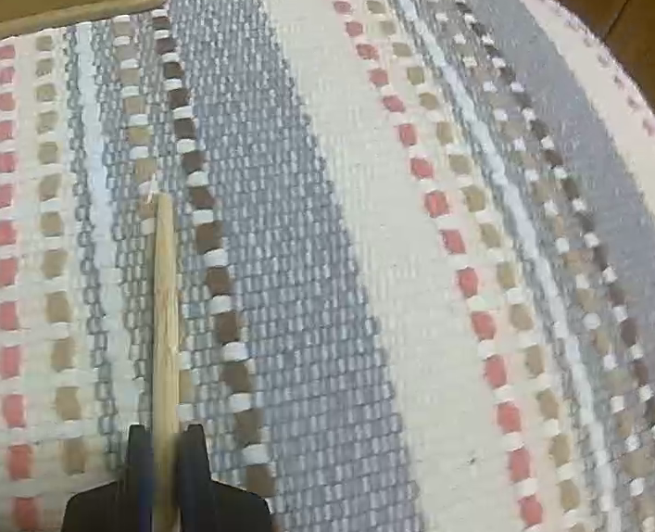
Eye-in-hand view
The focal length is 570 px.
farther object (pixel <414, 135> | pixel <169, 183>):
pixel <414, 135>
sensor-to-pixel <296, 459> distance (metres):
0.130
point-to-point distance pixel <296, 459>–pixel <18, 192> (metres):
0.107
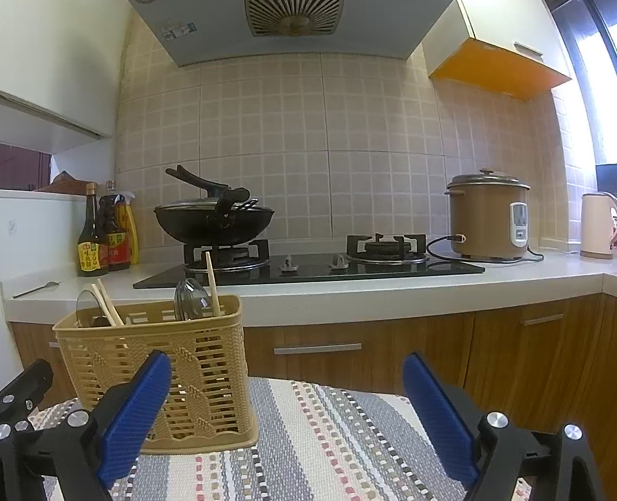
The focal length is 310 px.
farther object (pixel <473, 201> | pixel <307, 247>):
pixel <307, 247>
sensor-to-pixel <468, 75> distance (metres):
0.951
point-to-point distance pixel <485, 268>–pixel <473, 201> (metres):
0.285
